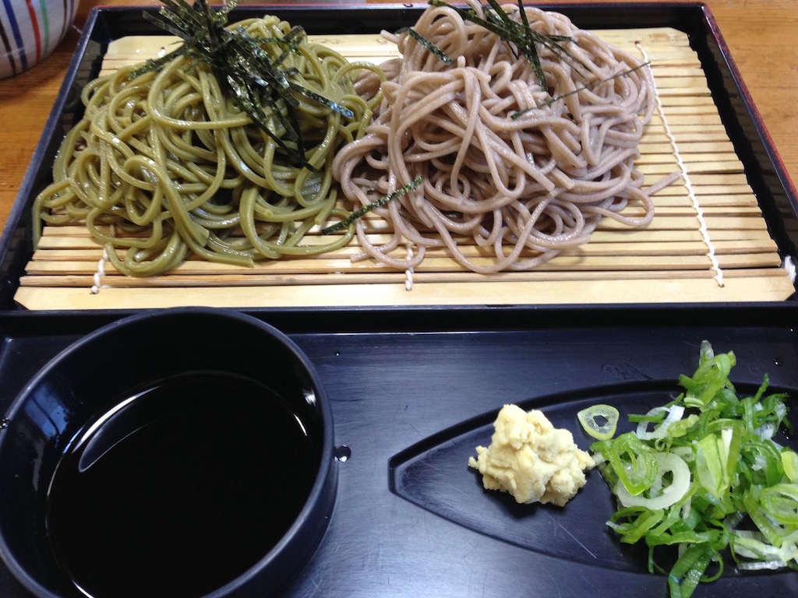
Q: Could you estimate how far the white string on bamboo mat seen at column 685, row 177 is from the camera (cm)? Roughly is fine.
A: 32 centimeters
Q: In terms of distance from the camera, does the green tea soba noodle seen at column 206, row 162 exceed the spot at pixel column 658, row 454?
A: yes
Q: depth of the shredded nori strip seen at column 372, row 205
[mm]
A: 303 millimeters
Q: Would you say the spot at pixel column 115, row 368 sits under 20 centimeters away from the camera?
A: no
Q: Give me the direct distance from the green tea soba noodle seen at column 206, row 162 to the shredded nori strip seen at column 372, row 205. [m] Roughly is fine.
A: 0.06 meters
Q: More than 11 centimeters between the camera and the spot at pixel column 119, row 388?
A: yes
